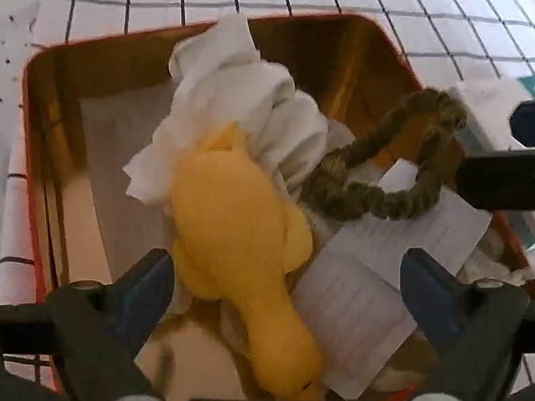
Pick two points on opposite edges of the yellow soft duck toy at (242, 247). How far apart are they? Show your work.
True size ≈ 9.0 cm
Endpoints: (178, 163), (319, 348)
Size in the image = √((319 − 178)² + (348 − 163)²) = 233 px
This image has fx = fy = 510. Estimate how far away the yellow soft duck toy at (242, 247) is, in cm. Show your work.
Depth = focal length × true size / size in the image = 510 × 9.0 / 233 = 19.7 cm
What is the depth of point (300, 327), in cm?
18.2
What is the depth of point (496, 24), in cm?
41.0
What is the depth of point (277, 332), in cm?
17.6
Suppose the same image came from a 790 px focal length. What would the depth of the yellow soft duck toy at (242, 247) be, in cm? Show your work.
Depth = focal length × true size / size in the image = 790 × 9.0 / 233 = 30.5 cm
